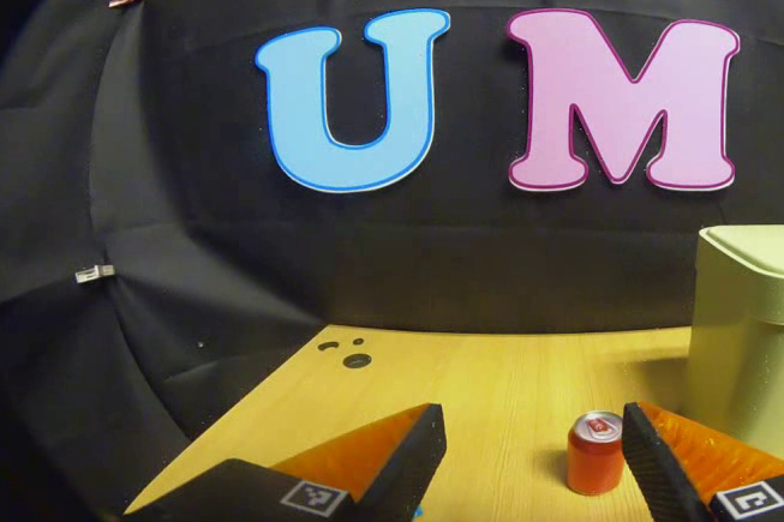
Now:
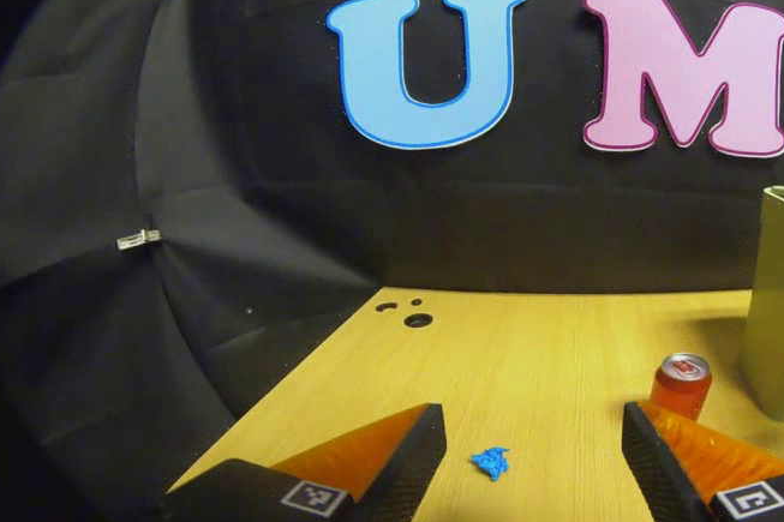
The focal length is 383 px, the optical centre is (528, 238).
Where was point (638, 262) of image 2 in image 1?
[576, 301]
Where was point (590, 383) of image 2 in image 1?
[523, 427]
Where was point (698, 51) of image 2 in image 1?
[632, 77]
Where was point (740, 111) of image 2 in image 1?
[680, 141]
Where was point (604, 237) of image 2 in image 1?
[538, 277]
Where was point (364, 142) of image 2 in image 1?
[292, 184]
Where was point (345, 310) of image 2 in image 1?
[289, 347]
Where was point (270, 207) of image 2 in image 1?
[215, 245]
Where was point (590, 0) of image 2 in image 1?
[514, 27]
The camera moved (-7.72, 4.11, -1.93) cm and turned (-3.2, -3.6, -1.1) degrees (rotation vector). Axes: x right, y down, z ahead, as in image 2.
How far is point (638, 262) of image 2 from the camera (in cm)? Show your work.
Match in image 1: (576, 301)
Lens distortion: too large to triangulate
Estimated depth: about 68.5 cm
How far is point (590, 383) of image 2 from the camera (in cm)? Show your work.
Match in image 1: (523, 427)
Lens distortion: too large to triangulate
Estimated depth: about 48.7 cm
